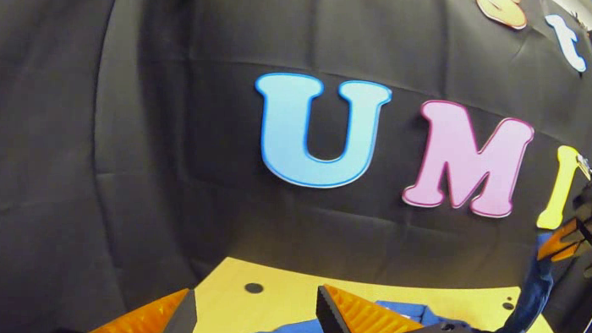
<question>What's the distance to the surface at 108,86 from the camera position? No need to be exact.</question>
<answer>61 cm</answer>
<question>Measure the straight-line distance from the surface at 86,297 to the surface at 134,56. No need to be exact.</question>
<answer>84 cm</answer>
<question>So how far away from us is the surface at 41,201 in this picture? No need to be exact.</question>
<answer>44 cm</answer>
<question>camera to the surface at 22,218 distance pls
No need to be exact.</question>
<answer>38 cm</answer>
